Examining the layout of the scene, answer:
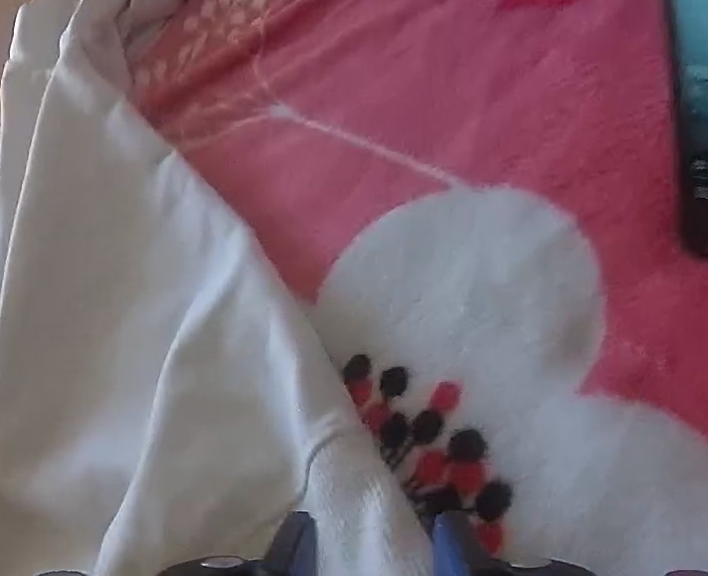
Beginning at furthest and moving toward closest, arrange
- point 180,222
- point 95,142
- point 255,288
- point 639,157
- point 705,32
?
point 95,142
point 180,222
point 255,288
point 639,157
point 705,32

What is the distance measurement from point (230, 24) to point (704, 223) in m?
0.30

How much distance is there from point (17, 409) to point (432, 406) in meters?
0.21

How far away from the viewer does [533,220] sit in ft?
0.72

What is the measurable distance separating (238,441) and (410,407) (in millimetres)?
51

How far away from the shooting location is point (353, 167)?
0.916ft

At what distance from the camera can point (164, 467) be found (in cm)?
21.2

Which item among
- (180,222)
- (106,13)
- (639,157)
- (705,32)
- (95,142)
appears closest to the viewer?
(705,32)

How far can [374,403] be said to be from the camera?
221 mm

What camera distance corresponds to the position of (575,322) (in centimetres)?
19.7

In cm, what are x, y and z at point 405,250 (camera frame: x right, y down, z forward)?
(1.7, -1.3, 24.4)

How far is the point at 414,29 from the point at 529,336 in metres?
0.16

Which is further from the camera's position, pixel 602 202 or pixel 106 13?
pixel 106 13

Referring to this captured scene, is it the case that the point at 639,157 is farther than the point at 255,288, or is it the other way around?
the point at 255,288

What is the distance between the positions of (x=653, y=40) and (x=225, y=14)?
0.26m

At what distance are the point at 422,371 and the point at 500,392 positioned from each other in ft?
0.09

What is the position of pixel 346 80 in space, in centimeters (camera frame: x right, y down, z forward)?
(-0.4, -9.0, 31.1)

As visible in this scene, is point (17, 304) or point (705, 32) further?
point (17, 304)

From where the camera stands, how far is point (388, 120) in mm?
282

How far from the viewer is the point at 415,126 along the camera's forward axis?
272 millimetres

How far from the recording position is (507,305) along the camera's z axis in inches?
8.31

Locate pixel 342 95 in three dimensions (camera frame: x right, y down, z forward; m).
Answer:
(-0.005, -0.082, 0.306)

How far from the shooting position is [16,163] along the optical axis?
396 millimetres
